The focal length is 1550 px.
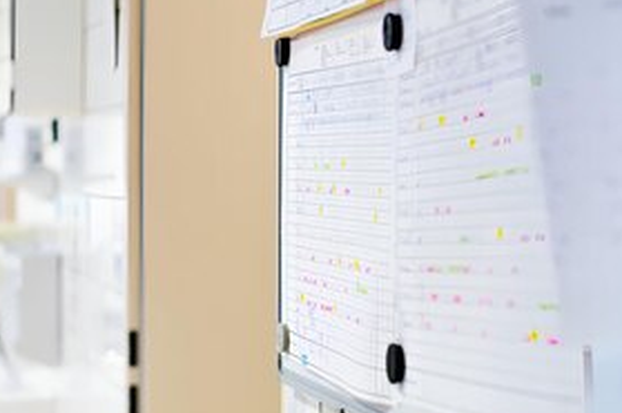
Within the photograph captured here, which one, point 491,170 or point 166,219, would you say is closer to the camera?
point 491,170

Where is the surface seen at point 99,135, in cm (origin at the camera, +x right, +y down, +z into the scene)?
(-44, -15, 323)

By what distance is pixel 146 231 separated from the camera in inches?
108

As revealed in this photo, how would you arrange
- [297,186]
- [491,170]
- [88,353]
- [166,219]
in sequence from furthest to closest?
1. [88,353]
2. [166,219]
3. [297,186]
4. [491,170]

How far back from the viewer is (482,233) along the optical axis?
1.20m

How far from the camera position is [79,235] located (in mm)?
3523

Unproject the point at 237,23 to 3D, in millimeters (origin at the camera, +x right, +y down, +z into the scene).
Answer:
(-132, -327, 2768)

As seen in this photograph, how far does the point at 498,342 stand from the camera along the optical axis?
3.85 ft

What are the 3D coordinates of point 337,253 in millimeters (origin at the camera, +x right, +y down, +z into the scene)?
(28, 49, 1624)

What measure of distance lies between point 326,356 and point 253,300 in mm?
1149

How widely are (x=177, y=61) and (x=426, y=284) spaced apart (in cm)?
148

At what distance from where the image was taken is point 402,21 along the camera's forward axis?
55.4 inches

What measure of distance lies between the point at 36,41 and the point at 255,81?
86 cm

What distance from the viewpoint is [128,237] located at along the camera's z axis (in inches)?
108

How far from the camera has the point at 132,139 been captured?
275 cm

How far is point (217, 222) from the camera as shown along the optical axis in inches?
110

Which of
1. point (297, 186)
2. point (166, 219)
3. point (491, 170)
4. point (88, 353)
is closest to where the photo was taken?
point (491, 170)

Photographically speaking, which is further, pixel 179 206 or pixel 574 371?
pixel 179 206

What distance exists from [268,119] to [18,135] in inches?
65.3

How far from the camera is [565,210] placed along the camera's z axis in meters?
0.96

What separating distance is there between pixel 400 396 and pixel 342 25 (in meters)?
0.41

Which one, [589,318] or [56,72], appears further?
[56,72]

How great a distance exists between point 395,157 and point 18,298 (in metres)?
2.50
